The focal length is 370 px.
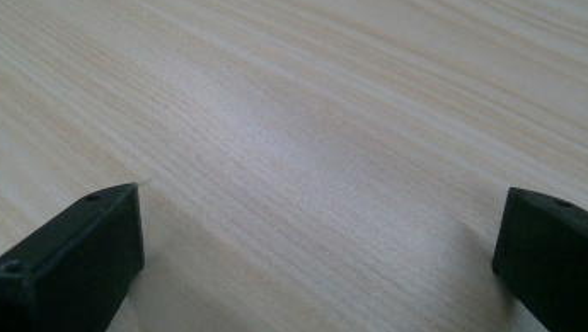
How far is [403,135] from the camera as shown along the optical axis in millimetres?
119

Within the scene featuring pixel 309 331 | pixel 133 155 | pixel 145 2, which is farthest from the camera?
pixel 145 2

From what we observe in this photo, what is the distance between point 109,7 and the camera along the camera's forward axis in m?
0.14

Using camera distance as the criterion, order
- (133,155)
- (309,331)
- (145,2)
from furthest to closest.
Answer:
(145,2)
(133,155)
(309,331)

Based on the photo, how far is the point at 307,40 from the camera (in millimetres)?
137

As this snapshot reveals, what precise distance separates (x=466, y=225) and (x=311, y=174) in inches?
1.82

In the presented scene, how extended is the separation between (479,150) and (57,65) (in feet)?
0.48

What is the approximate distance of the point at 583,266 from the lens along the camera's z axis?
0.06 meters

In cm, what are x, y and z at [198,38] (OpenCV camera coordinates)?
(-3.5, -4.7, 13.6)

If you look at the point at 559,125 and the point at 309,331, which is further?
the point at 559,125

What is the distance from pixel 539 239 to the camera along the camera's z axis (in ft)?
0.24

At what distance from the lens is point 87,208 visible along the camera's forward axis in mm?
68

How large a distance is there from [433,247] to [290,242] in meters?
0.04

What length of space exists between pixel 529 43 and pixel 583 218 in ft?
0.32

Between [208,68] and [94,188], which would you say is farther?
[208,68]

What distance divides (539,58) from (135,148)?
14.3 centimetres

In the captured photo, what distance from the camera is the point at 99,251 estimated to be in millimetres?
65

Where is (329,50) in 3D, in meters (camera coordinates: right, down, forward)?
(0.013, -0.042, 0.135)

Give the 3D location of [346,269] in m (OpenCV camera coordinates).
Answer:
(0.014, 0.028, 0.099)

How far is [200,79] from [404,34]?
0.08 meters

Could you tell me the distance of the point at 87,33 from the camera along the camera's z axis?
13.6cm

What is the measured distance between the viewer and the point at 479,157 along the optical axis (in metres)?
0.12

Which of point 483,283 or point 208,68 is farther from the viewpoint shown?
point 208,68
